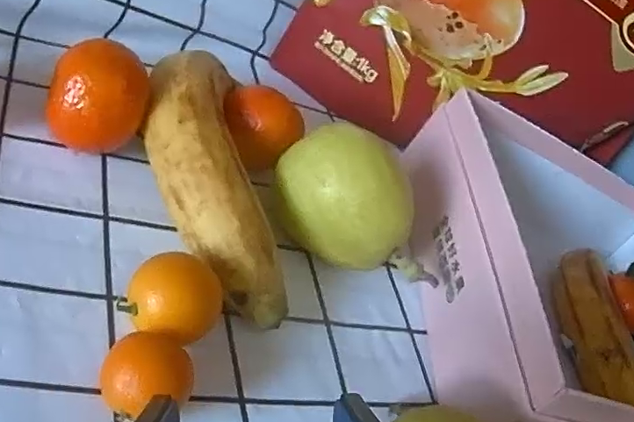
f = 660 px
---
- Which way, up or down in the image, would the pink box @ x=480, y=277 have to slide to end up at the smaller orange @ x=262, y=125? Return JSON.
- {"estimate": "up"}
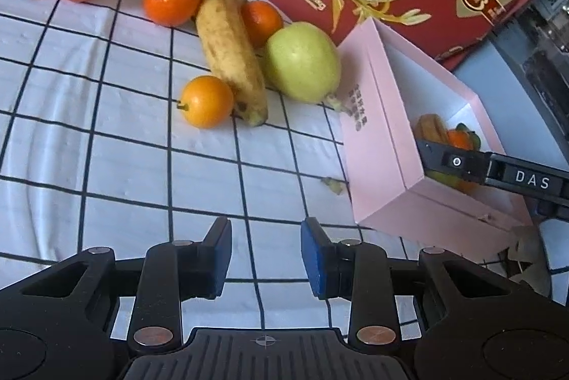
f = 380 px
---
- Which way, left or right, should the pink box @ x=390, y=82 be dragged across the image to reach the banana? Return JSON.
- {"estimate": "left"}
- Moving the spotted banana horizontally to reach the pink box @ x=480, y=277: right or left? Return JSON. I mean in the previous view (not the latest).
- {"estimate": "right"}
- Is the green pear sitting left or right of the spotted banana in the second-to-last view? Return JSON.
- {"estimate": "right"}
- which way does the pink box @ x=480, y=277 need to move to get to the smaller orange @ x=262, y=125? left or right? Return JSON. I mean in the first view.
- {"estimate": "left"}
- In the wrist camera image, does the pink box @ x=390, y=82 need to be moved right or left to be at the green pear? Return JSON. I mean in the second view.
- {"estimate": "left"}
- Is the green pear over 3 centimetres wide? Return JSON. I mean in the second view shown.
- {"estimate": true}
